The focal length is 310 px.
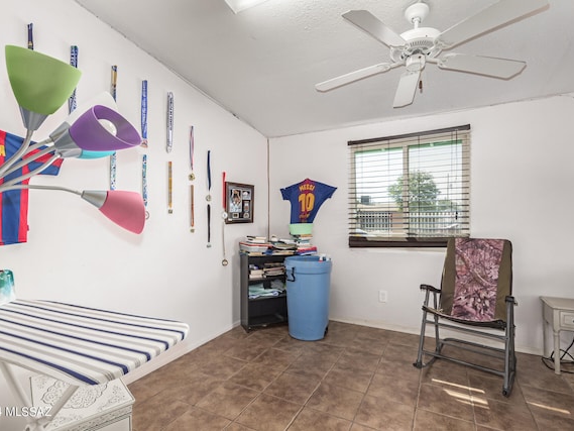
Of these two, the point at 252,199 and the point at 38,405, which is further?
the point at 252,199

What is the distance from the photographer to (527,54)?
2.03 metres

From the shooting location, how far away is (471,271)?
2543 millimetres

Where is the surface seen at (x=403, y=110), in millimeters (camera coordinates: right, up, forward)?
(1123, 1016, 2955)

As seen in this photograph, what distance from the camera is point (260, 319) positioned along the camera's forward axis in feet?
10.7

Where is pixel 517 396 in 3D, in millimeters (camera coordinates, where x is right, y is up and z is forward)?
(1511, -1187, 2002)

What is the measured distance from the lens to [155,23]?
6.47ft

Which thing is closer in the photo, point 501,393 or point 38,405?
point 38,405

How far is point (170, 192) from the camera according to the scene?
248 cm

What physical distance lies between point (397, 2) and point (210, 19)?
110 centimetres

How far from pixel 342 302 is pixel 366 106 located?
2076 millimetres

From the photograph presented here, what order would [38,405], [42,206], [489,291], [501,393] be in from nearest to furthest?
[38,405] → [42,206] → [501,393] → [489,291]

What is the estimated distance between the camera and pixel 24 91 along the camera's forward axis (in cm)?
60

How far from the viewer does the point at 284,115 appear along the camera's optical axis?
3201 mm

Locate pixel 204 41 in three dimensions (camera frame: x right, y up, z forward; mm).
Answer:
(-567, 1190, 2100)

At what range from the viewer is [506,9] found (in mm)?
1212

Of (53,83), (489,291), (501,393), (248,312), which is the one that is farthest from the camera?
(248,312)

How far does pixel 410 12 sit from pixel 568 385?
267cm

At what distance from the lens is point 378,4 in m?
1.68

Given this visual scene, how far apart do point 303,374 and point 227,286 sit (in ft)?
4.02

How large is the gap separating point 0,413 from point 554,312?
343cm

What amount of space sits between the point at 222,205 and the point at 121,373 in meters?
2.43

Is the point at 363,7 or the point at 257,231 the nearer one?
the point at 363,7
